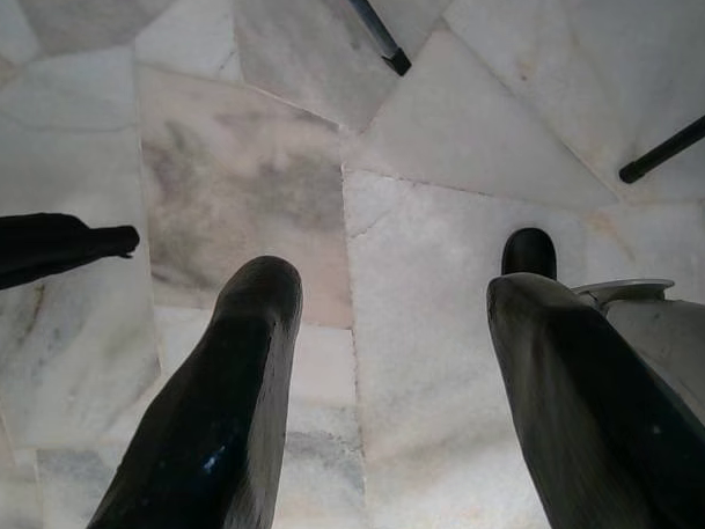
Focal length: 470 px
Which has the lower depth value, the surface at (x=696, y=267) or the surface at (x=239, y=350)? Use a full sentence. The nearer to the camera, of the surface at (x=696, y=267) and the surface at (x=239, y=350), is the surface at (x=239, y=350).
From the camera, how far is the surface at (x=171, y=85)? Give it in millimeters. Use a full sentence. Along the camera's viewing axis, the surface at (x=171, y=85) is 698 millimeters out.
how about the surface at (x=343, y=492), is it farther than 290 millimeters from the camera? Yes
